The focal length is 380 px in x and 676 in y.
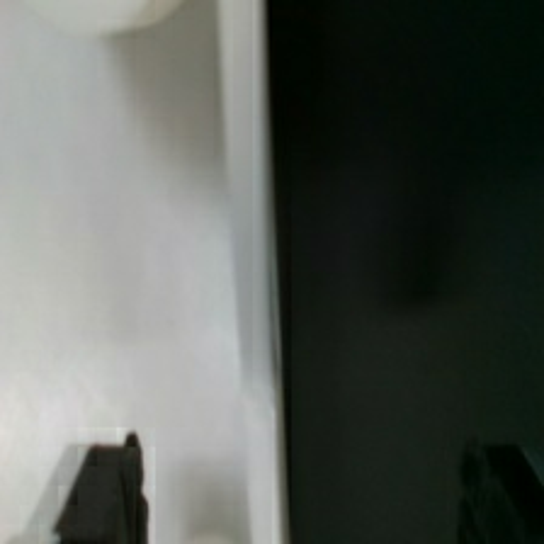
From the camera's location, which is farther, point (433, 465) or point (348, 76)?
point (433, 465)

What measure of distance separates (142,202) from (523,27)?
3.63 inches

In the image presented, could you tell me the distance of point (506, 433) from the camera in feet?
0.364

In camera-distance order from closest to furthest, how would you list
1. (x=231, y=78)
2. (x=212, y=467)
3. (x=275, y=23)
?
1. (x=231, y=78)
2. (x=275, y=23)
3. (x=212, y=467)

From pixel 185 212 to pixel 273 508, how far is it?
4.4cm

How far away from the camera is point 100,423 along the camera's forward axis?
0.108 metres

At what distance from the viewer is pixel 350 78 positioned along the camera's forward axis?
90 mm

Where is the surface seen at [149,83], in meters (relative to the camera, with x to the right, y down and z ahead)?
(-0.029, -0.024, 0.087)

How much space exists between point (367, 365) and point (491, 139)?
44 millimetres

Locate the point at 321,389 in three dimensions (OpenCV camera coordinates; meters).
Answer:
(0.013, 0.019, 0.108)

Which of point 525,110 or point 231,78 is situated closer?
point 231,78

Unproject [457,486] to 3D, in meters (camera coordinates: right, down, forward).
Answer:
(0.054, 0.037, 0.115)

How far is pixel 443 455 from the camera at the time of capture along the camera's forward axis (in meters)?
0.112

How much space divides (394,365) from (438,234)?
0.076 ft

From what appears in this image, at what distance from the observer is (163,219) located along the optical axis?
0.094 metres

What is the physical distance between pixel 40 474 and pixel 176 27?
0.083 meters

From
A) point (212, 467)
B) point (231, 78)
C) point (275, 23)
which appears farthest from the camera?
point (212, 467)

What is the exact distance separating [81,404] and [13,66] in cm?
5.1

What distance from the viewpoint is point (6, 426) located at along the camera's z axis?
0.108m

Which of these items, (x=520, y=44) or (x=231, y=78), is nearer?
(x=231, y=78)

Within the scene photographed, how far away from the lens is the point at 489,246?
0.099 metres

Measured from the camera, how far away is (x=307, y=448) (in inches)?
4.43

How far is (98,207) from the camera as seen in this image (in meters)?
0.093
